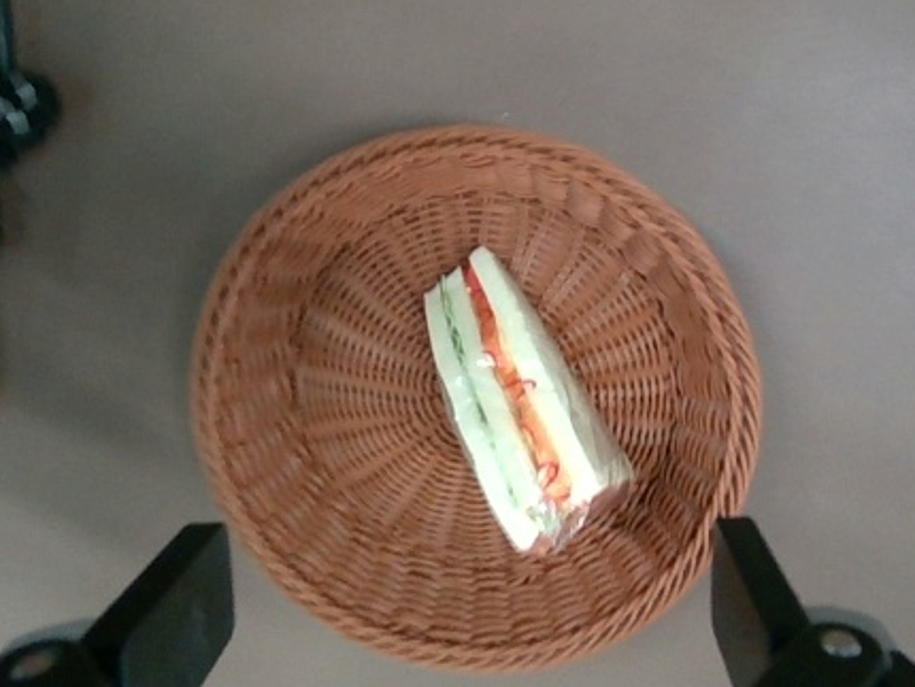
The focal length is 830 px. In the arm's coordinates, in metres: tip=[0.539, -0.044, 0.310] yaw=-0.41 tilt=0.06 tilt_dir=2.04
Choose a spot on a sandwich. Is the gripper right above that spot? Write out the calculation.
Sandwich: at (545, 460)
Where the gripper would land: (577, 287)
Offset right in the picture ≈ -0.010 m
Offset up in the picture ≈ -0.061 m
Picture right, in the arm's axes = (cos(yaw), sin(yaw)) = (cos(-0.41), sin(-0.41)) = (0.917, -0.399)
Picture up, in the arm's axes = (-sin(yaw), cos(yaw)) = (0.399, 0.917)
Move = offset right · picture right + offset up · picture up = -0.010 · (0.917, -0.399) + (-0.061) · (0.399, 0.917) = (-0.034, -0.052) m
Goal = tip + move = (0.539, -0.044) + (-0.034, -0.052) = (0.505, -0.096) m
Length of the move = √((-0.034)² + (-0.052)²) = 0.062 m
Lined up (within 0.02 m)? 0.062 ≥ 0.02, so no
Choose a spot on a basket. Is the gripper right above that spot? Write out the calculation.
Basket: at (328, 445)
Where the gripper would land: (577, 287)
Offset right in the picture ≈ -0.144 m
Offset up in the picture ≈ -0.093 m
Picture right, in the arm's axes = (cos(yaw), sin(yaw)) = (cos(-0.41), sin(-0.41)) = (0.917, -0.399)
Picture up, in the arm's axes = (-sin(yaw), cos(yaw)) = (0.399, 0.917)
Move = offset right · picture right + offset up · picture up = -0.144 · (0.917, -0.399) + (-0.093) · (0.399, 0.917) = (-0.169, -0.028) m
Goal = tip + move = (0.539, -0.044) + (-0.169, -0.028) = (0.370, -0.072) m
Length of the move = √((-0.169)² + (-0.028)²) = 0.171 m
Lined up (within 0.02 m)? 0.171 ≥ 0.02, so no
